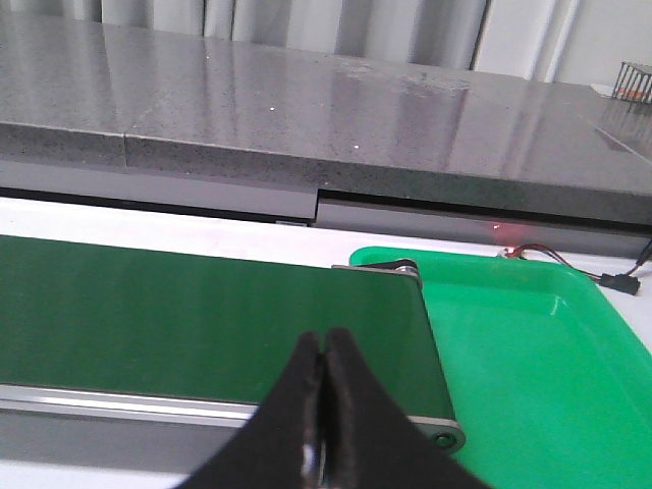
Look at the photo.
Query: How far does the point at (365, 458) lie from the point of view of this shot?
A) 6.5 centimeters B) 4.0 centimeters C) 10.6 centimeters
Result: A) 6.5 centimeters
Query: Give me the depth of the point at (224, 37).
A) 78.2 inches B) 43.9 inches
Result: B) 43.9 inches
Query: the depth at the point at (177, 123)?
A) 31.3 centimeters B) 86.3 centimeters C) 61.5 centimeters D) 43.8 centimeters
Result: C) 61.5 centimeters
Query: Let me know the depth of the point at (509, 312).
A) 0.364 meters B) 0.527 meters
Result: B) 0.527 meters
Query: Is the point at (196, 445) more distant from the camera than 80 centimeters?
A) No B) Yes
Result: A) No
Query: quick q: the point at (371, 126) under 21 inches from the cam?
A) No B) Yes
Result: A) No
